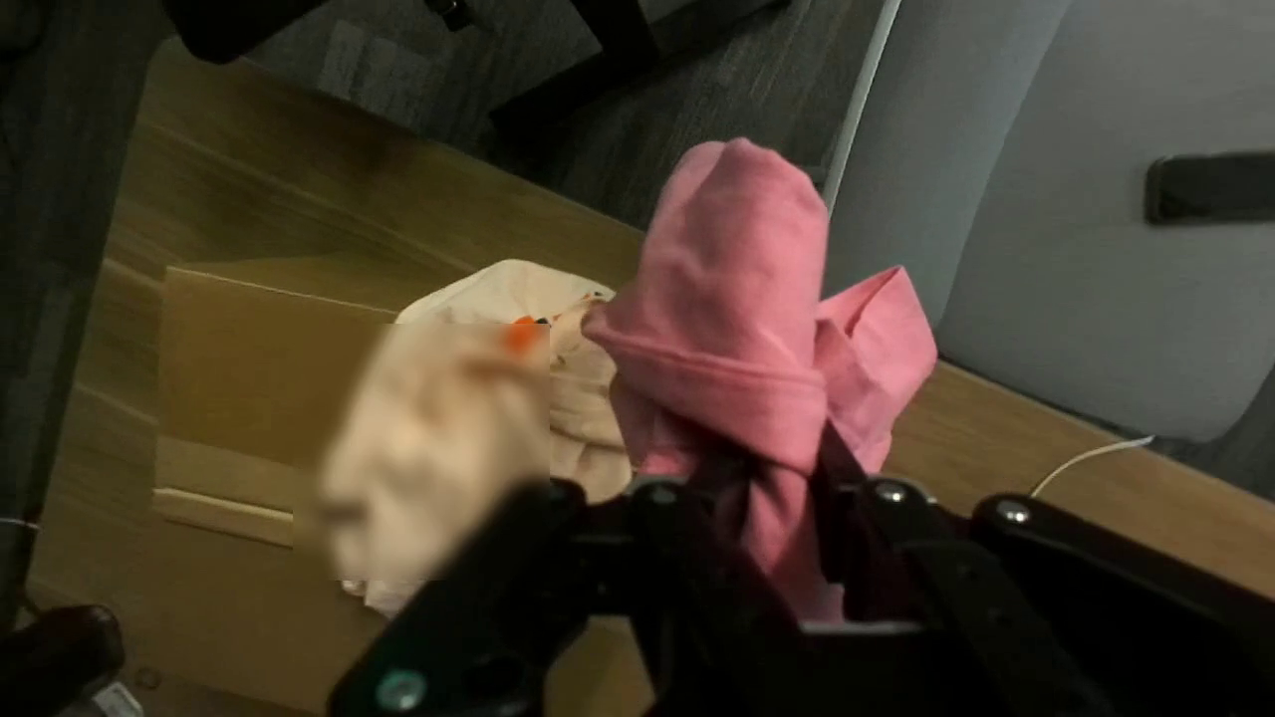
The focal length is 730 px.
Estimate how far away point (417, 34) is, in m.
1.48
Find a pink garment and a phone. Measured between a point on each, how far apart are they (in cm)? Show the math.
Pink garment: at (754, 364), depth ≈ 14.0 cm
Phone: at (1206, 187), depth ≈ 83.1 cm
Offset across the image ≈ 65.2 cm
Depth offset = 83.1 - 14.0 = 69.1 cm
Distance = sqrt(offset across the image^2 + depth offset^2) = sqrt(65.2^2 + 69.1^2) = 95.0 cm
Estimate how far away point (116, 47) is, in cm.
157.6
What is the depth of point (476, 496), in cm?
50.4
